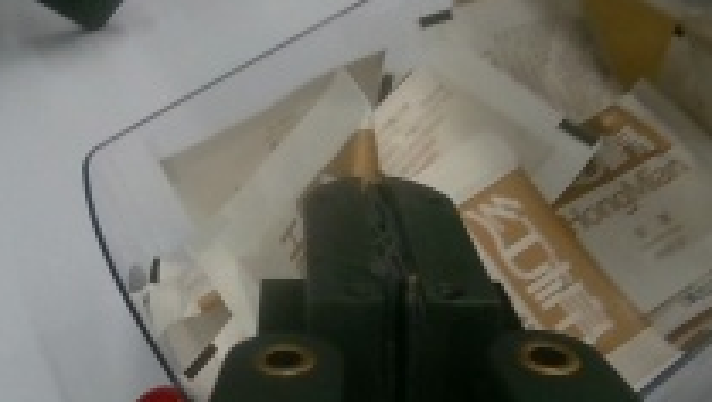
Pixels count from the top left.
measured depth of the spot at pixel [625, 73]:
20.6cm.
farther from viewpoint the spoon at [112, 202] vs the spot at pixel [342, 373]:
Not visible.
